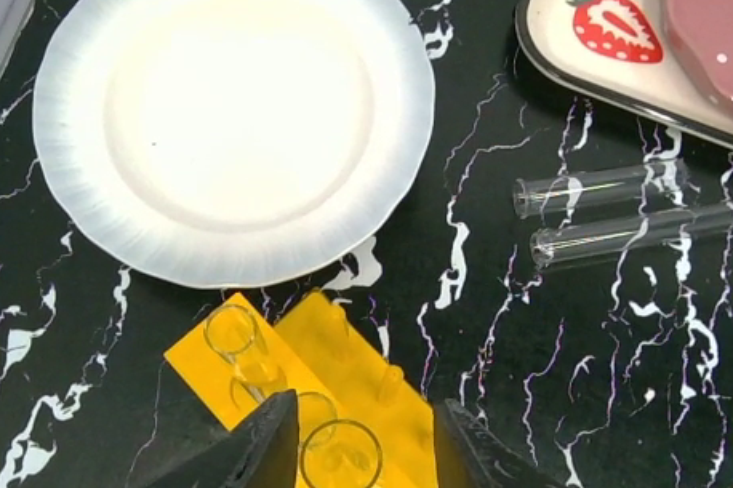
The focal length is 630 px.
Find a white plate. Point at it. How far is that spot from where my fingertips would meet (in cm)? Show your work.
Where the fingertips would meet: pixel (370, 411), depth: about 14.9 cm
White plate: pixel (236, 92), depth: about 35.4 cm
Ahead = object depth - fingertip depth = 35.4 - 14.9 = 20.5 cm
Right of the fingertips: about -7.9 cm
Down from the fingertips: about -15.5 cm
Straight-line distance = sqrt(ahead^2 + right^2 + down^2) = sqrt(20.5^2 + (-7.9)^2 + (-15.5)^2) = 26.9 cm
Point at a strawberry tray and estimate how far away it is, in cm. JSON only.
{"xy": [591, 16], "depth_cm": 38.1}
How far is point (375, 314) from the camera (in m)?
0.340
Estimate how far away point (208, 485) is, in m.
0.089
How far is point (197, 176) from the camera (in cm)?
34.3
